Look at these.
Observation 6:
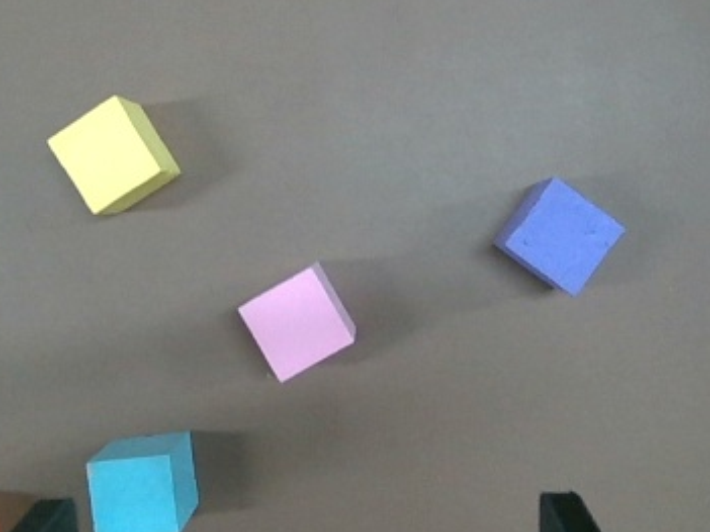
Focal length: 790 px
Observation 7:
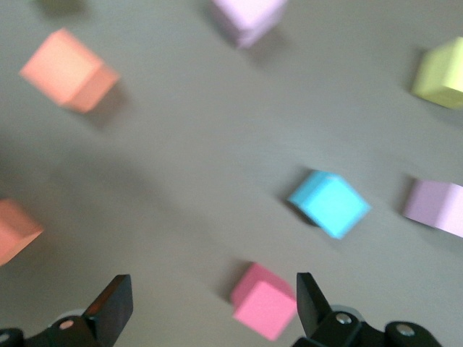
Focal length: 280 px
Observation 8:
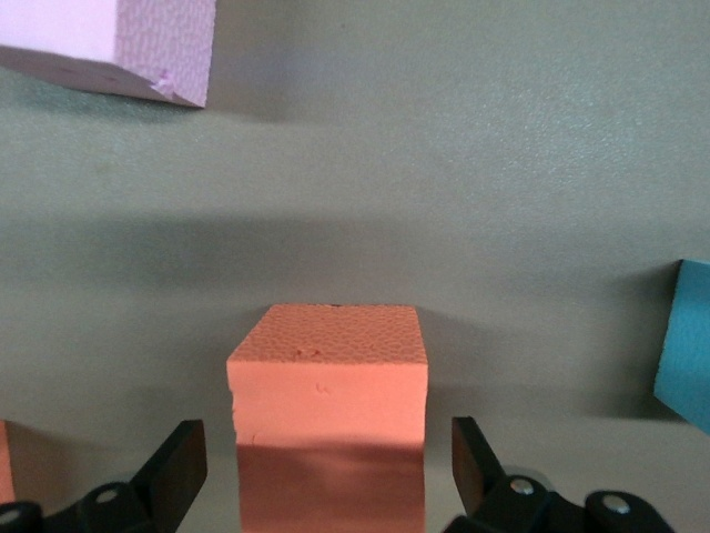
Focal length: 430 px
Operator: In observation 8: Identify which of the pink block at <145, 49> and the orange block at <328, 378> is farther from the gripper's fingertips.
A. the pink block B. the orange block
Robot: A
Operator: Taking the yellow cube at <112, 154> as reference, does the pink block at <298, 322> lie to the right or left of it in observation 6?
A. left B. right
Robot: B
